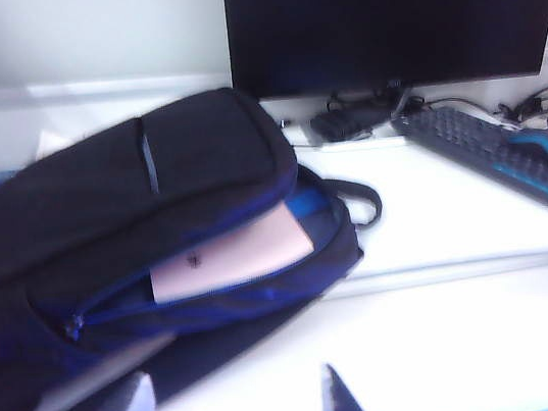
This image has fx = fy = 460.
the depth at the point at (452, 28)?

74.0 centimeters.

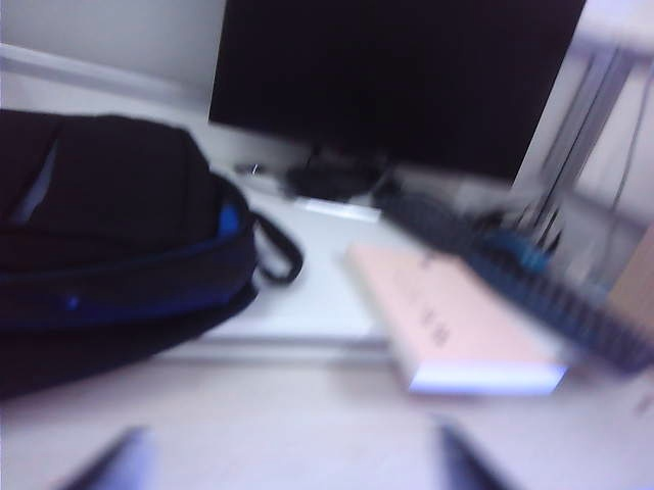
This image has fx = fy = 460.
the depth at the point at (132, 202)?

40.9 centimeters.

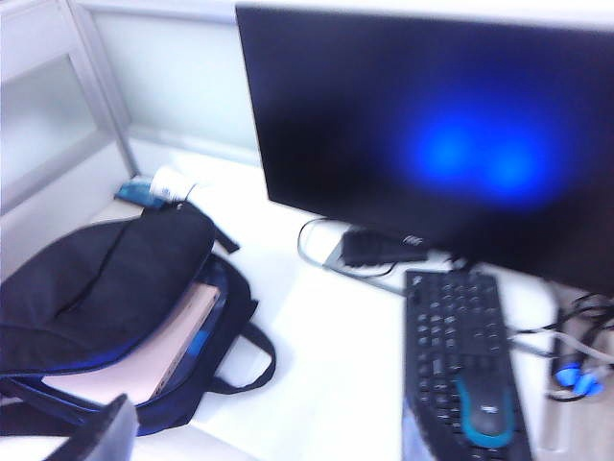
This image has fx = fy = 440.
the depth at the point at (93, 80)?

91.1 centimeters.

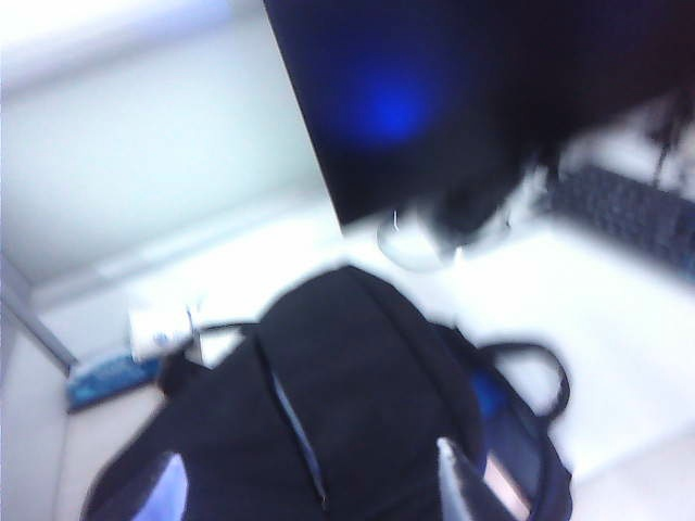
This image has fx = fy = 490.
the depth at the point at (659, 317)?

55.7 centimeters.

